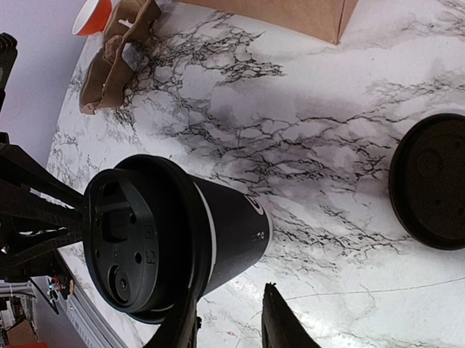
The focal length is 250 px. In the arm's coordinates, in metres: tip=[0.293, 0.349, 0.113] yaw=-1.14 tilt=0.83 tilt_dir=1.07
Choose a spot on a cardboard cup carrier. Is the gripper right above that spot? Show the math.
Cardboard cup carrier: pixel (117, 54)
Spot straight below the gripper: (301, 259)
Offset right in the picture ~ -0.209 m
Offset up in the picture ~ 0.246 m
Picture right, in the arm's axes = (cos(yaw), sin(yaw)) = (cos(-1.14), sin(-1.14)) = (0.418, -0.909)
Picture up, in the arm's axes = (-sin(yaw), cos(yaw)) = (0.909, 0.418)
Move = offset right * picture right + offset up * picture up = -0.209 * (0.418, -0.909) + 0.246 * (0.909, 0.418) = (0.136, 0.293) m
Goal = tip + move = (0.293, 0.349) + (0.136, 0.293) = (0.429, 0.642) m
Distance to move = sqrt(0.136**2 + 0.293**2) = 0.323 m
Lined up (within 0.02 m)? 0.323 >= 0.02, so no
